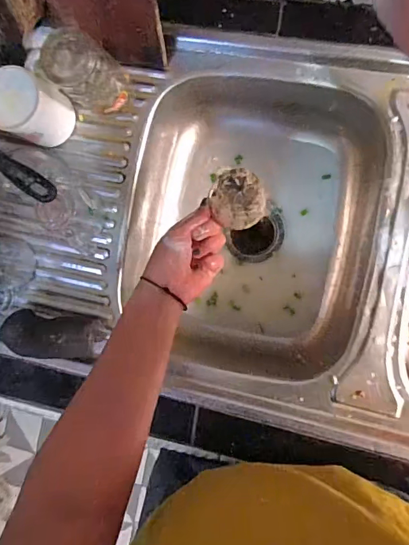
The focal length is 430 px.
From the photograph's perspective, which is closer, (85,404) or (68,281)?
(85,404)

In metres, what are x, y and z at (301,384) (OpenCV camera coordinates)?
(0.129, 0.148, 0.583)

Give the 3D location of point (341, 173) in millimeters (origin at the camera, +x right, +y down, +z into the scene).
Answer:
(219, -159, 676)

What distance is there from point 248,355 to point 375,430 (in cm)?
21.8

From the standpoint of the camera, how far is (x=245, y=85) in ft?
2.166

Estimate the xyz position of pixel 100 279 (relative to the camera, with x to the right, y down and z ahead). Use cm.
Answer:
(-15.1, 1.0, 62.0)

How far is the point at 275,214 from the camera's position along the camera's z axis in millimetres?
708

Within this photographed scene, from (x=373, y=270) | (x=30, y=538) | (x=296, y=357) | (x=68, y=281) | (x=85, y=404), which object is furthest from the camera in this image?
(x=296, y=357)

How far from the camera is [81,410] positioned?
0.398 metres

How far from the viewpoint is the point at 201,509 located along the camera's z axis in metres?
0.399

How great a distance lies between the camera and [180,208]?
2.361 feet

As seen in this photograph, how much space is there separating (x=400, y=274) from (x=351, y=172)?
0.191 metres

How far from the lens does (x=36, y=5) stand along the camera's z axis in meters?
0.528

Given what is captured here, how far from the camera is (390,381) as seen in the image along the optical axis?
21.88 inches

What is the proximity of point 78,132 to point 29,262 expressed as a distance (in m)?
0.205

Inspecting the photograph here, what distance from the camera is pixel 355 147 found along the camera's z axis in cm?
63.6

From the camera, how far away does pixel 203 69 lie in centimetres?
57.4

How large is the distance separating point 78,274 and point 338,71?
1.487 feet

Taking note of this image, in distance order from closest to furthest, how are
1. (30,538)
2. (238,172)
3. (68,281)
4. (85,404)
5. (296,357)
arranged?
(30,538) → (85,404) → (238,172) → (68,281) → (296,357)

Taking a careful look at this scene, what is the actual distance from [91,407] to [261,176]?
1.552 ft

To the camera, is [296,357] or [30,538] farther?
[296,357]

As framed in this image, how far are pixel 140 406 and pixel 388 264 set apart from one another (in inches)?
13.79

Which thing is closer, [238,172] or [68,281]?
[238,172]
